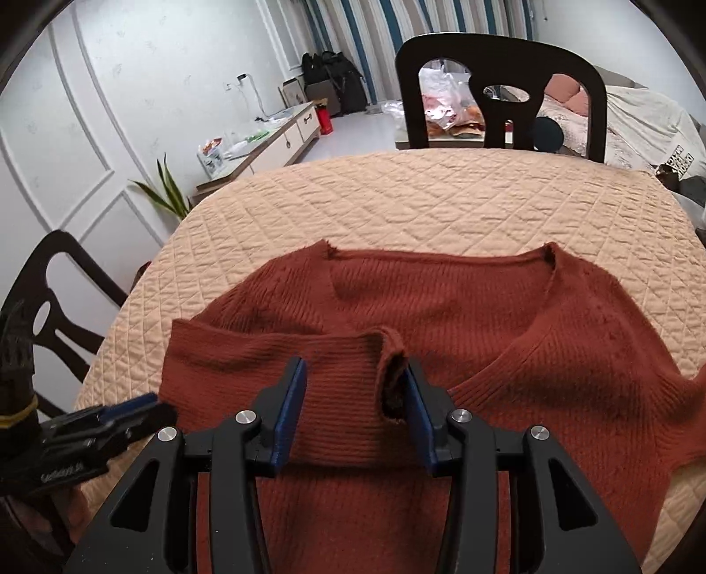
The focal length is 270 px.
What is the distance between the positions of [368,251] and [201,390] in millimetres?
164

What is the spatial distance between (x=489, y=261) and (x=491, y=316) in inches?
1.92

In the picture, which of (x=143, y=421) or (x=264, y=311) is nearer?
(x=143, y=421)

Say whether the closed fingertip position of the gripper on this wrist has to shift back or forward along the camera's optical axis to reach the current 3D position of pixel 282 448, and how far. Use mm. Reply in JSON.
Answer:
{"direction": "back", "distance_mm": 57}

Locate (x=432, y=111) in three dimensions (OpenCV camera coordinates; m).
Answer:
(0.351, -0.807, 0.941)

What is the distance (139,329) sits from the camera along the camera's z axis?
0.239 meters

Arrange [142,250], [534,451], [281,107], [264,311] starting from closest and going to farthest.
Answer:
[534,451]
[264,311]
[142,250]
[281,107]

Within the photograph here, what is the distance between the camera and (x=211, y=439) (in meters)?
0.069

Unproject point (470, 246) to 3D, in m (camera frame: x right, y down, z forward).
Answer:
(0.095, -0.041, 0.200)

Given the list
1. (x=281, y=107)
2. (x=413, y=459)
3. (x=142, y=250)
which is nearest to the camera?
(x=413, y=459)

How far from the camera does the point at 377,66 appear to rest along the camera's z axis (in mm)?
2605

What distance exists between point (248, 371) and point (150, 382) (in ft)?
0.412

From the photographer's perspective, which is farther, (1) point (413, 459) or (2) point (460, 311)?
(2) point (460, 311)

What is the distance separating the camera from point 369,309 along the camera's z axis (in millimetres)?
179

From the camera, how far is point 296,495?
0.113m

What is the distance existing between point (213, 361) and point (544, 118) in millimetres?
1563

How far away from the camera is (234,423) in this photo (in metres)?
0.072

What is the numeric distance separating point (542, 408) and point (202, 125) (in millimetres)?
2090

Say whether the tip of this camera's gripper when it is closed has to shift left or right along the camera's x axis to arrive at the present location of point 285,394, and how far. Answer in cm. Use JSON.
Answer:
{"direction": "left", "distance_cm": 2.4}

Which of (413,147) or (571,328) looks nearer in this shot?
(571,328)

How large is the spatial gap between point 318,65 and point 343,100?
0.610 meters

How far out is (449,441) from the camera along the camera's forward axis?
0.231 ft

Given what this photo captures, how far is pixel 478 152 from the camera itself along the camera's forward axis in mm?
292

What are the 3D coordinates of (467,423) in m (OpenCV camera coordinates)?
(0.036, 0.039, 0.072)

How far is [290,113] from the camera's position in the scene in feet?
6.625

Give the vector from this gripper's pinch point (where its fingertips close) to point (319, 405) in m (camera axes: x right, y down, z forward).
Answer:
(-0.018, 0.021, 0.007)

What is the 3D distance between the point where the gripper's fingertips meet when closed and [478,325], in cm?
8.1
